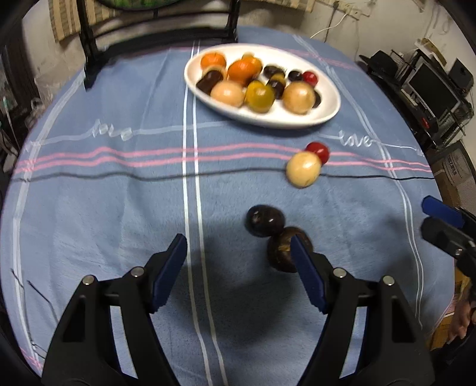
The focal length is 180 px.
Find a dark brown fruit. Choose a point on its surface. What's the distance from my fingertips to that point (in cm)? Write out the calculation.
Where the fingertips would meet: pixel (237, 235), depth ~ 13.1 cm
Dark brown fruit: pixel (263, 221), depth ~ 15.3 cm
Ahead = object depth - fingertip depth = 15.3 - 13.1 = 2.2 cm
Right of the fingertips ~ 2.2 cm
Down from the fingertips ~ -0.6 cm
Straight-line distance = sqrt(ahead**2 + right**2 + down**2) = sqrt(2.2**2 + 2.2**2 + (-0.6)**2) = 3.2 cm
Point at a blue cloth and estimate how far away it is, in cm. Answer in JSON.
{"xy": [104, 197], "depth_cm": 16.1}
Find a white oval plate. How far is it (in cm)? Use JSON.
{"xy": [263, 51], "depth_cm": 30.1}
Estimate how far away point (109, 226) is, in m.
0.149
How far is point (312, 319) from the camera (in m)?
0.129
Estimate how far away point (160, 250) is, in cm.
15.1
